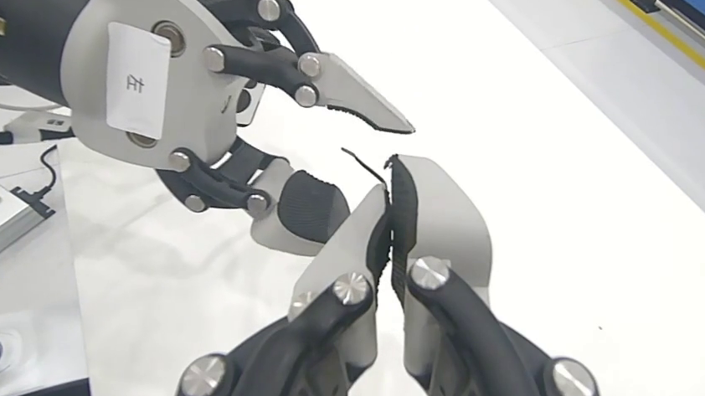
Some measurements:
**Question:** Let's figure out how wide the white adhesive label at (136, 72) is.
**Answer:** To grasp the white adhesive label at (136, 72), the gripper must open about 0.021 meters.

